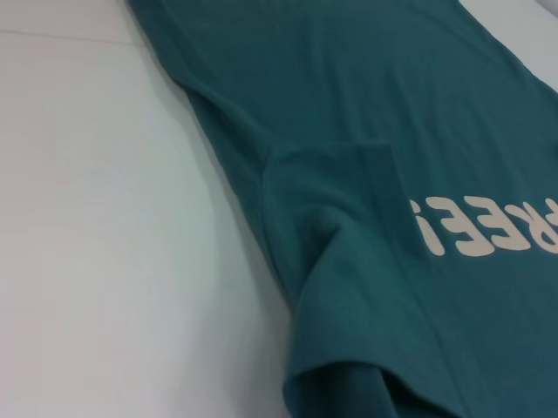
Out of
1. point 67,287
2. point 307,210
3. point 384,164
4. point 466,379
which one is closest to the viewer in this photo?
point 67,287

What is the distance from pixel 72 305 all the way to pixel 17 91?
0.517 ft

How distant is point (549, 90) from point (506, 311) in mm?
416

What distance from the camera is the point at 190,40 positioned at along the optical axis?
434 mm

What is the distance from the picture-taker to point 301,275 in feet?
0.94

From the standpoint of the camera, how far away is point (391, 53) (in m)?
0.57

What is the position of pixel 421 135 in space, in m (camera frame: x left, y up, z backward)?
(-0.127, 0.066, -0.456)

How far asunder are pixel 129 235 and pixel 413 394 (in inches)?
6.28

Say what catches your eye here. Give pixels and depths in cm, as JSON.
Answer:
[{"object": "shirt", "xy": [366, 104], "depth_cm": 46.1}]

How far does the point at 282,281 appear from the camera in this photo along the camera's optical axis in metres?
0.28

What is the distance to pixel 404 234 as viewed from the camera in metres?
0.34

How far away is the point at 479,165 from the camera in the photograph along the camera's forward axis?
0.45 metres

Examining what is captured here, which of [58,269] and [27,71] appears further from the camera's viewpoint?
[27,71]

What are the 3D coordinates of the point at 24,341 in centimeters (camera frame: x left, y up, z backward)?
(10.0, -5.2, -21.6)

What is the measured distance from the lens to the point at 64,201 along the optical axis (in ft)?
0.90

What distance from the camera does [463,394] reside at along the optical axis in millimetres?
273

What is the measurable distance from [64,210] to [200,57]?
0.650ft

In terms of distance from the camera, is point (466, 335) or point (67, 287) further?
point (466, 335)
